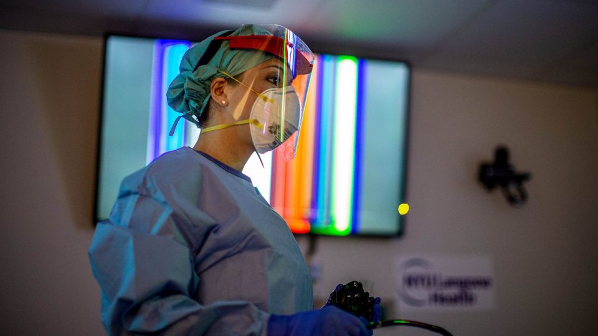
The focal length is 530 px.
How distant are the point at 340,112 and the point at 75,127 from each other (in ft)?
3.75

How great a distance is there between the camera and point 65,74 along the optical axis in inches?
88.7

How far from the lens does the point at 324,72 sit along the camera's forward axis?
2352mm

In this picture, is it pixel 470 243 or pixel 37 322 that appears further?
pixel 470 243

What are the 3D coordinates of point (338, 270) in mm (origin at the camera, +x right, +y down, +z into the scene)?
(184, 476, 2465)

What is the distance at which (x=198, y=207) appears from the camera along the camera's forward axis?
102cm

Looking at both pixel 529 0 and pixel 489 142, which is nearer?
pixel 529 0

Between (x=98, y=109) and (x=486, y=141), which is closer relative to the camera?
(x=98, y=109)

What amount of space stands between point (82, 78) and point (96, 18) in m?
0.30

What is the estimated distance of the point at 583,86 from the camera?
296 cm

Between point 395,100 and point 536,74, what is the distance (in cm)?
86

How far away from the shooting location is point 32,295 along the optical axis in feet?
7.00

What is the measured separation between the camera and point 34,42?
2.23 m

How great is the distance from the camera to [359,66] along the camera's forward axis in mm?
2420

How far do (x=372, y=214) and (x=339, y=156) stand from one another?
0.31 meters

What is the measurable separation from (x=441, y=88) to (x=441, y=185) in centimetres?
51

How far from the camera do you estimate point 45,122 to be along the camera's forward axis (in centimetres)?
222

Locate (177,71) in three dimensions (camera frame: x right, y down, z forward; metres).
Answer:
(-0.51, -0.40, 2.22)

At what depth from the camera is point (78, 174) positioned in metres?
2.23

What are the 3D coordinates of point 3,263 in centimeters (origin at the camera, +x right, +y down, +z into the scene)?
(-118, 38, 212)

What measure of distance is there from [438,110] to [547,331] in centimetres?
127
